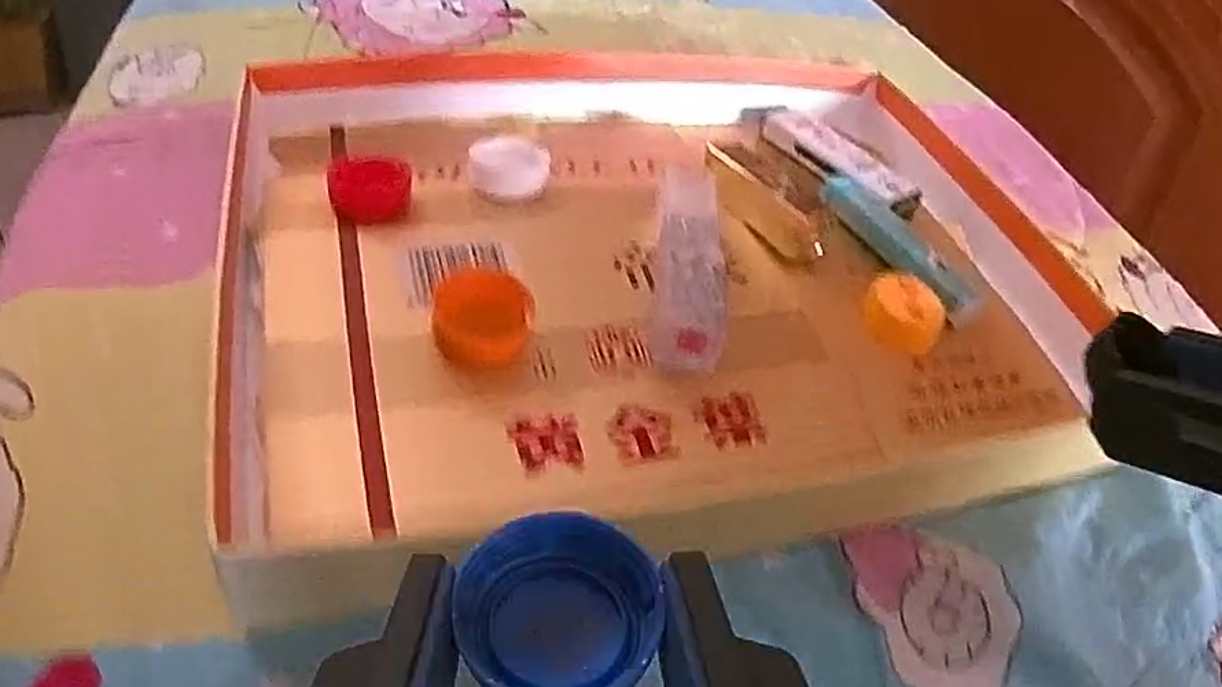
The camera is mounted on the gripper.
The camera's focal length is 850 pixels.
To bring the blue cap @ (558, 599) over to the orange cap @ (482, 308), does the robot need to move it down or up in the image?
up
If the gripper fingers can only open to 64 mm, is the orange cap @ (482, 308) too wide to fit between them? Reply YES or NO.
NO.
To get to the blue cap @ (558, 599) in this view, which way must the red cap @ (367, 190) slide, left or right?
right
